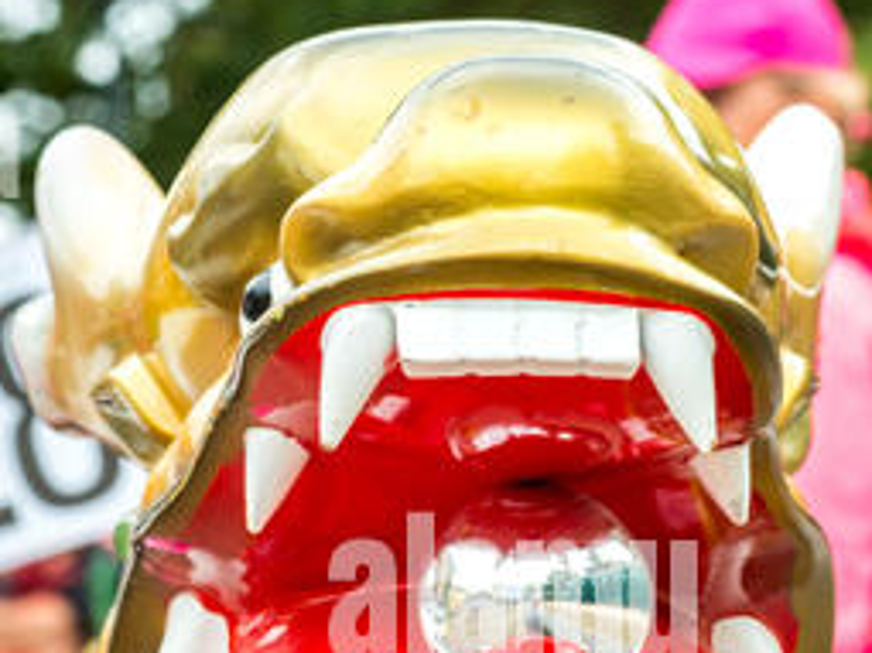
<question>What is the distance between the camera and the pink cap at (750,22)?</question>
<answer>approx. 3098mm</answer>
